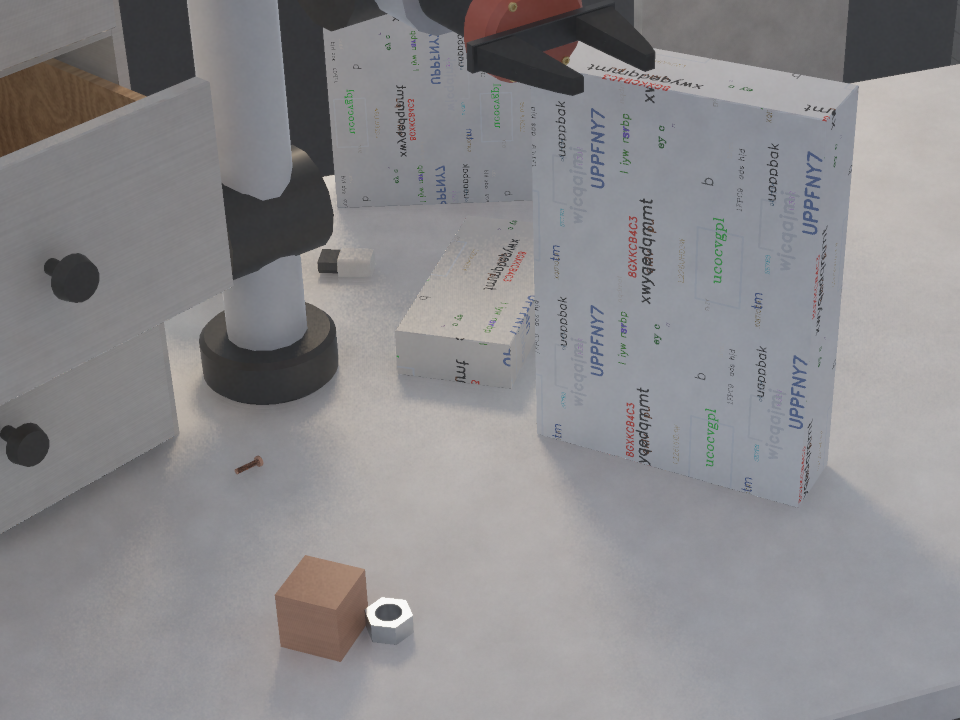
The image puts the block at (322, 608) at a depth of 1.08 meters.
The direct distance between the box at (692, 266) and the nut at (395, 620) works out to 0.28 meters.
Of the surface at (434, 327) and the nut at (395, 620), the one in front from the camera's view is the nut at (395, 620).
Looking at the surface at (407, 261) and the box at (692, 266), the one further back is the surface at (407, 261).
